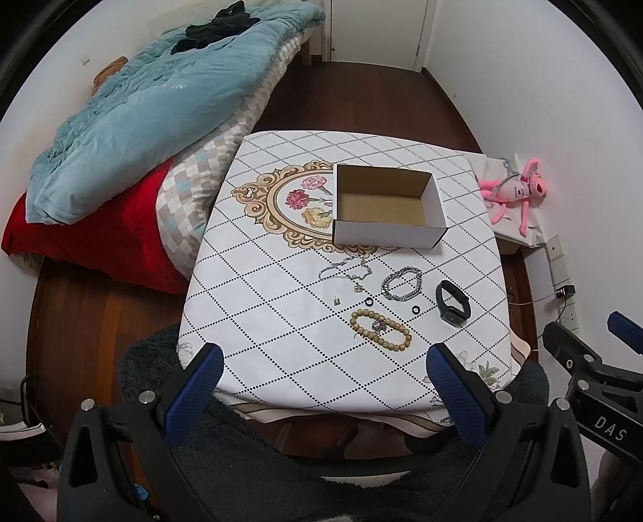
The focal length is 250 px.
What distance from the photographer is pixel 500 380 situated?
1.033 ft

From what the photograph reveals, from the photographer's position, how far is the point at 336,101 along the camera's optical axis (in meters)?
1.337

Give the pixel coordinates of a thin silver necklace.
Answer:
[345,270]

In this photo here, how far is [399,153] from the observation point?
506 mm

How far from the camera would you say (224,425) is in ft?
0.888

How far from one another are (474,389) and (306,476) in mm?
315

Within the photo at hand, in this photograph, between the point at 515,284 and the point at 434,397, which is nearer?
the point at 434,397

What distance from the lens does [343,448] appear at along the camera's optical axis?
534 millimetres

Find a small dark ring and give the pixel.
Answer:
(368, 301)

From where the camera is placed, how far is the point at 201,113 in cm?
43.3

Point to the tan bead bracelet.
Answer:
[381,331]

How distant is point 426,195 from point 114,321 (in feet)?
3.840

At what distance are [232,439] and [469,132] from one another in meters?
1.749

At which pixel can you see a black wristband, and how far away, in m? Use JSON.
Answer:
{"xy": [454, 302], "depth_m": 0.371}

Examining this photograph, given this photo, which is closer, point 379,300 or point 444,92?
point 379,300

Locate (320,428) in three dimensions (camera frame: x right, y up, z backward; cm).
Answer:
(-0.9, -48.6, -66.1)

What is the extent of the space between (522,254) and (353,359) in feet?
3.192

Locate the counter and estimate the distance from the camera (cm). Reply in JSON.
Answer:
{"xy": [281, 209], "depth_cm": 43.8}

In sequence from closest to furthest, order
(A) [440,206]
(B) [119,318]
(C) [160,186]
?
(A) [440,206] → (C) [160,186] → (B) [119,318]

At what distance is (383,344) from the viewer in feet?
1.124

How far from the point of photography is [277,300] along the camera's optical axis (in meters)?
0.374

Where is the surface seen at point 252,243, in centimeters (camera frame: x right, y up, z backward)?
(-12.2, 4.9, -41.2)

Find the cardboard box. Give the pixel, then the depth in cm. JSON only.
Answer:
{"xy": [388, 209], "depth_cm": 43.7}
